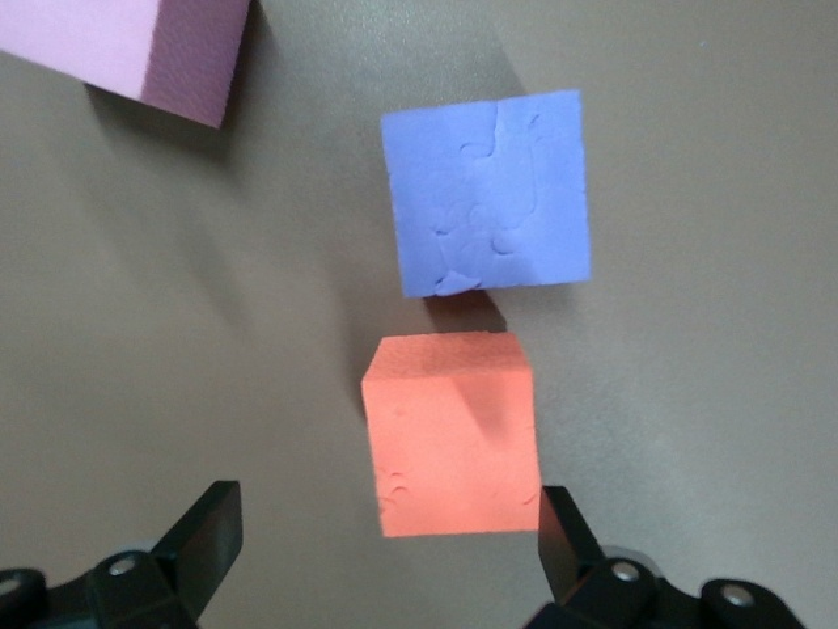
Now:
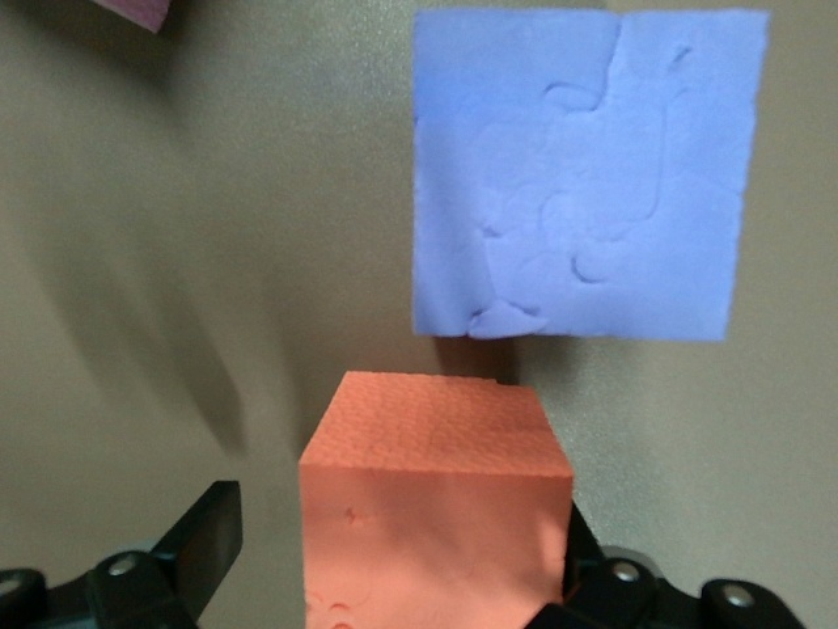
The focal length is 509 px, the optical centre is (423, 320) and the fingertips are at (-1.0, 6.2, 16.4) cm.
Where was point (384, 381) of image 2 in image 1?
[409, 340]
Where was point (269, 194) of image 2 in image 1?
[303, 224]
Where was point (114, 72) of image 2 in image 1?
[193, 157]
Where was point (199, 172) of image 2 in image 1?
[254, 215]
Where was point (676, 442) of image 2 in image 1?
[613, 362]
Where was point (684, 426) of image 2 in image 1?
[617, 350]
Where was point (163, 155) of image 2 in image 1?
[229, 206]
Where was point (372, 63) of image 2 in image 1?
[362, 128]
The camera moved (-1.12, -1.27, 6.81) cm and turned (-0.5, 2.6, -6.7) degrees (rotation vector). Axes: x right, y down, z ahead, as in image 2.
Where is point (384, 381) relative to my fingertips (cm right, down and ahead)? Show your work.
Same point in image 1: (409, 340)
Lens distortion: small
Corrected for the turn = (409, 340) rotated by (0.5, -2.6, 6.7) degrees = (384, 332)
Disparity in y = 332 - 381 = -49 px
Pixels from centre = 332 - 320 = 12 px
Depth = (focal length * move down - pixels from centre * move ahead) / disparity = (509 * (-1.27) - 12 * 6.81) / (-49) = (-646.43 - 81.72) / (-49) = -728.15 / (-49) = 14.9 cm
Right of the camera = (x - centre x) * depth / focal length = (384 - 423) * 14.9 / 509 = -1.1 cm
Down from the camera = (y - centre y) * depth / focal length = (381 - 320) * 14.9 / 509 = 1.8 cm
From the fingertips = (right, down, depth) - fingertips = (-1.1, 1.8, 14.9) - (-1.0, 6.2, 16.4) = (-0.1, -4.4, -1.5) cm
Would closing now pinch that exact spot? no
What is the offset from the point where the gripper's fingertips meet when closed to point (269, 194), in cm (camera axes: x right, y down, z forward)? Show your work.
Same point in image 1: (303, 224)
Lens distortion: small
Corrected for the turn = (303, 224) rotated by (0.5, -2.6, 6.7) degrees = (291, 203)
Disparity in x = 291 - 269 = 22 px
Pixels from centre = 291 - 423 = -132 px
Depth = (focal length * move right - pixels from centre * move ahead) / disparity = (509 * (-1.12) - (-132) * 6.81) / 22 = (-570.08 - (-898.92)) / 22 = 328.84 / 22 = 14.9 cm
Right of the camera = (x - centre x) * depth / focal length = (269 - 423) * 14.9 / 509 = -4.5 cm
Down from the camera = (y - centre y) * depth / focal length = (194 - 320) * 14.9 / 509 = -3.7 cm
From the fingertips = (right, down, depth) - fingertips = (-4.5, -3.7, 14.9) - (-1.0, 6.2, 16.4) = (-3.5, -9.9, -1.5) cm
Would closing now pinch that exact spot? no
